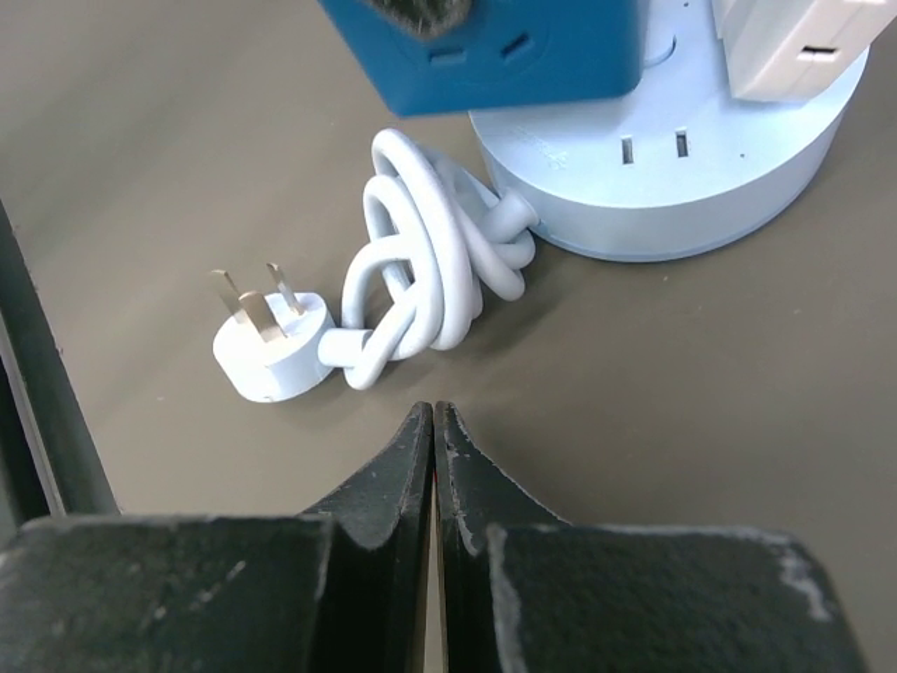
<question>remaining end effector advance to the white adapter at (789, 48)?</question>
<answer>approximately 0.034 m</answer>
<question>The plug at (266, 344): nearer than 0.03 m to the end effector's fingertips?</question>
<answer>no</answer>
<question>If the gripper were to line up with the white adapter at (789, 48), would it shift left or right?</question>
<answer>right</answer>
